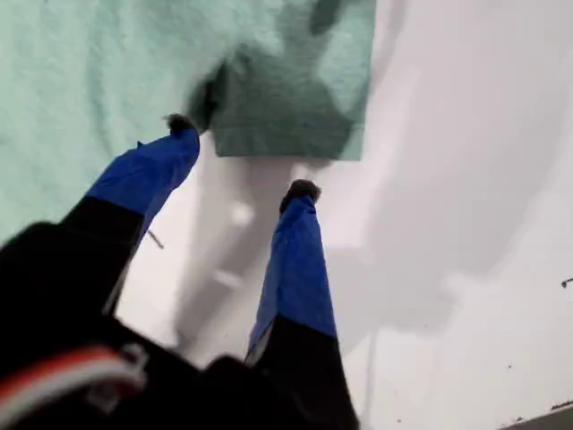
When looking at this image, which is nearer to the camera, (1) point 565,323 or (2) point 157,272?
(1) point 565,323

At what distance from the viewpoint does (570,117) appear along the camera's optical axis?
193 millimetres

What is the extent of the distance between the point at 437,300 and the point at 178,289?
179 millimetres

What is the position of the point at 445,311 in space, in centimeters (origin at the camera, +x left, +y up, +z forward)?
(-8.5, -5.0, 23.2)

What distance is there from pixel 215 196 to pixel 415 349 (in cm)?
15.0

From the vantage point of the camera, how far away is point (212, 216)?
288mm

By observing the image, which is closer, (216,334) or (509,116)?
(509,116)

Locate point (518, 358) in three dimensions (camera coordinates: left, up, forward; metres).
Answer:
(-0.123, -0.075, 0.232)

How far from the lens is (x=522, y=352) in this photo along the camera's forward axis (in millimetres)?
231

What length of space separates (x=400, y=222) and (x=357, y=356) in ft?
0.272

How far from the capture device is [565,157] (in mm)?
200

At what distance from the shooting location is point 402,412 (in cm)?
25.4

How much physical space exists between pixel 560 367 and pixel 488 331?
4.1 centimetres

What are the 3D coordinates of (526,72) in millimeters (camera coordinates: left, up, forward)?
(-105, 62, 192)

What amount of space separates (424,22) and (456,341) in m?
0.160

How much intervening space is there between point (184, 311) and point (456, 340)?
0.614ft

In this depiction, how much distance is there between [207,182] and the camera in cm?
27.7

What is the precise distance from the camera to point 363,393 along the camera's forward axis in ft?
0.851

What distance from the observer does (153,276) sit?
1.037 feet

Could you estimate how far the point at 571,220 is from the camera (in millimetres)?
209
